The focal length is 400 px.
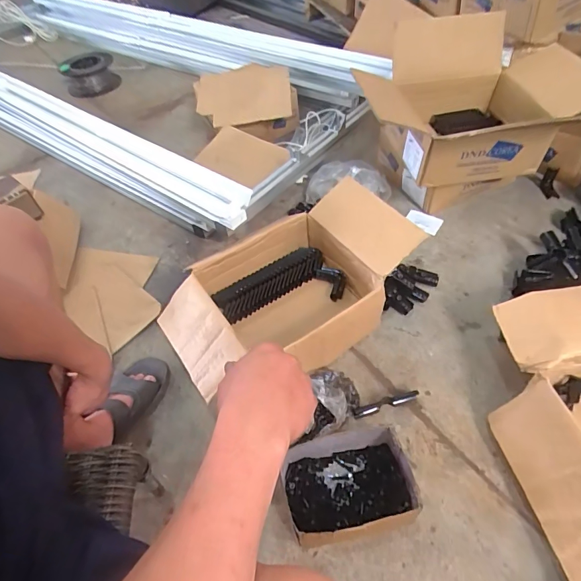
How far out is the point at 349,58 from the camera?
149.2cm

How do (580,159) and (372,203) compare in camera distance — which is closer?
(372,203)

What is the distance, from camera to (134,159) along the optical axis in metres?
1.187

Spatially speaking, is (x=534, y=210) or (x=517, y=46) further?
(x=517, y=46)

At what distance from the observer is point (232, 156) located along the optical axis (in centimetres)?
147.2

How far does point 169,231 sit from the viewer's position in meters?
1.246

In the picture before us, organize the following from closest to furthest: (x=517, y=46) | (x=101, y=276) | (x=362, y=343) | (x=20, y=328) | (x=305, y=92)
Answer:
(x=20, y=328) < (x=362, y=343) < (x=101, y=276) < (x=517, y=46) < (x=305, y=92)

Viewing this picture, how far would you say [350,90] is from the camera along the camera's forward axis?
154.0 cm

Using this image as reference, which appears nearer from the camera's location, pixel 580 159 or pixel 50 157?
pixel 580 159

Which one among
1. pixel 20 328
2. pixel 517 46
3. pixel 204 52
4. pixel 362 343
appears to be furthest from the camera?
pixel 204 52

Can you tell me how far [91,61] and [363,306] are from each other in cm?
244.1

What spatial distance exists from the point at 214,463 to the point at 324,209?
0.762 metres

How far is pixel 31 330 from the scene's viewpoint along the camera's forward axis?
0.507 metres

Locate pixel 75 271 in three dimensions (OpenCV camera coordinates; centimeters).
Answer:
(-62.5, -5.4, 116.1)

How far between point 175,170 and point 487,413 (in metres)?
0.951

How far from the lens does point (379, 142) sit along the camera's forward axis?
1.184 metres

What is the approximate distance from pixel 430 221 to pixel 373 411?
57.8 cm

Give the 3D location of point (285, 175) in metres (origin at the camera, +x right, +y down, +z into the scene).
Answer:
(-0.012, -0.309, 1.070)

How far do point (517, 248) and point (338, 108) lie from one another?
836 mm

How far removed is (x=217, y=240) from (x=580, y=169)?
107.5 cm

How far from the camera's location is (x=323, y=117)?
58.24 inches

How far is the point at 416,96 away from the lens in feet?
3.547

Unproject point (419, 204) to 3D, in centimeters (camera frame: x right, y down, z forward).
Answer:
(37.9, -25.3, 117.2)
